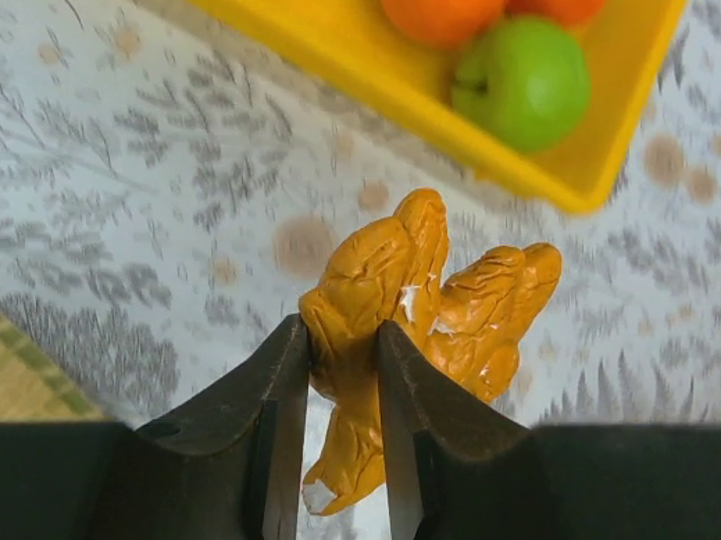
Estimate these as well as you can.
**Between the bright green ball at (523, 81) and point (210, 464), what's closest to the camera?
[a] the bright green ball at (523, 81) [b] point (210, 464)**
[b]

**Need to know how much deeper point (706, 175) is than point (403, 472).
[a] 34.5 cm [b] 62.1 cm [c] 19.2 cm**
[a]

**How far away does point (300, 403) sit from the point where this was shot?
[a] 12.5 cm [b] 6.7 cm**
[a]

